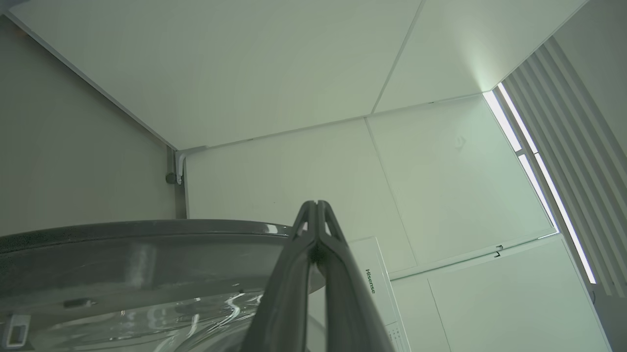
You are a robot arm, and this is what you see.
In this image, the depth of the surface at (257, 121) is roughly 99 centimeters.
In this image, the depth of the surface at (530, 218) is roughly 102 centimeters.
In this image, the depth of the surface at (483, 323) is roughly 91 centimeters.
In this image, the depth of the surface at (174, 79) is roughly 71 centimeters.
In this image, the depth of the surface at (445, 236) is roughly 100 centimeters.
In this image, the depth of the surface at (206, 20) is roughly 57 centimeters.
